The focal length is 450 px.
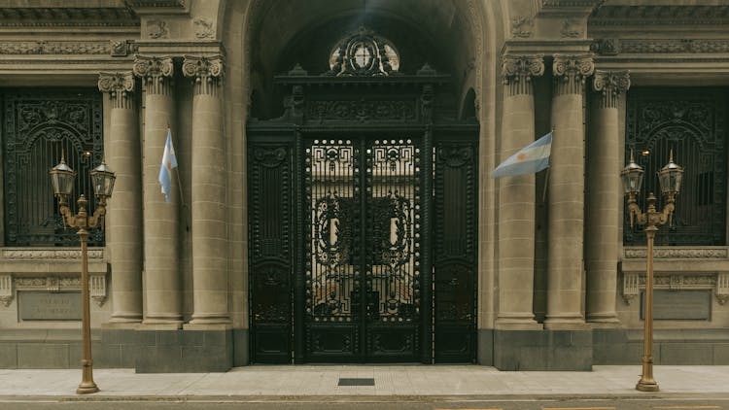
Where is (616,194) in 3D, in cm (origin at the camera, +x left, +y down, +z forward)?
(-708, -29, 1264)

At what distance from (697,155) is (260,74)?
13.8 m

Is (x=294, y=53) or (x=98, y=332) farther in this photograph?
(x=294, y=53)

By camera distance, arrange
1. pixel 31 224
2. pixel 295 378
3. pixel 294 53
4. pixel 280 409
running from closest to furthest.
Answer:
pixel 280 409
pixel 295 378
pixel 31 224
pixel 294 53

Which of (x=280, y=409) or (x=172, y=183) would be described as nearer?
(x=280, y=409)

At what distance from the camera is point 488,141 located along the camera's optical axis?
1268cm

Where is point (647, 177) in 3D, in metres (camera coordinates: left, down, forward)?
(-8.43, -0.82, 13.40)

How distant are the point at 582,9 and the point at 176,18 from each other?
1076 centimetres

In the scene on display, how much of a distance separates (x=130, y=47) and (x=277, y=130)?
4.76 metres

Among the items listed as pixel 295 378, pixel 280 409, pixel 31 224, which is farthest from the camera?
pixel 31 224

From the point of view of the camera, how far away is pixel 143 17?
473 inches

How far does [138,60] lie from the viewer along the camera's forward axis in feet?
39.2

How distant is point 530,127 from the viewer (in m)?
12.0

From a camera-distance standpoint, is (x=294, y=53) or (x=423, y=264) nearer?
(x=423, y=264)

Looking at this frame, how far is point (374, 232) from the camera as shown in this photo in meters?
12.9

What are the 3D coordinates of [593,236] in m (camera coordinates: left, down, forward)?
(-6.40, 0.88, 12.60)

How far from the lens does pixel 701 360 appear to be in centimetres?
1274

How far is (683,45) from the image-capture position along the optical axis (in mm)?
12875

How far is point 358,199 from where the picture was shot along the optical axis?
42.5 feet

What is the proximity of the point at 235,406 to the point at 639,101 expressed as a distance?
13688 millimetres

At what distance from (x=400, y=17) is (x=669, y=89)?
9.01 meters

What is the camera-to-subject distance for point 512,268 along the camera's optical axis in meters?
12.0

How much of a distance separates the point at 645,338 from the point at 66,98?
16.8m
